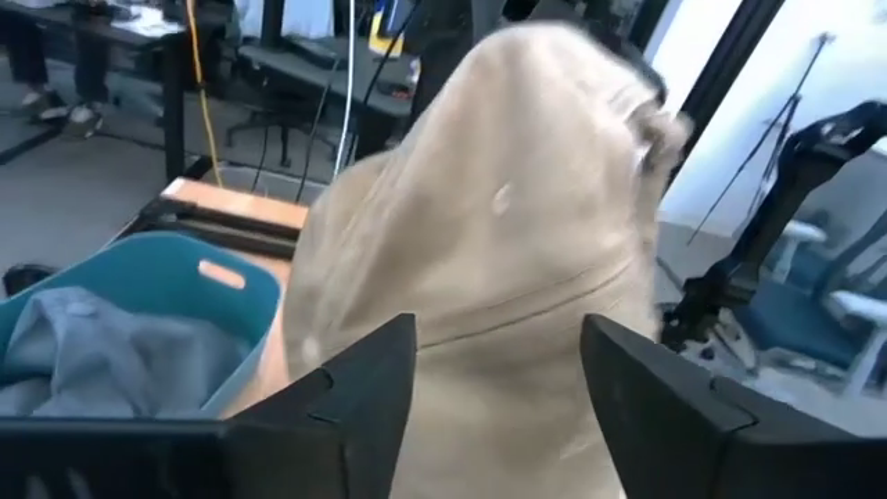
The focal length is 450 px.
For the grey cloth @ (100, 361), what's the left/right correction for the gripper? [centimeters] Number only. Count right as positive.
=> -27.5
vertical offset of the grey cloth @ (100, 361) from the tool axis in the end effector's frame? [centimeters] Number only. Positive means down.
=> 13.6
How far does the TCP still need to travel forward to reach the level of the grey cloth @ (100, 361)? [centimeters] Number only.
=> 19.2
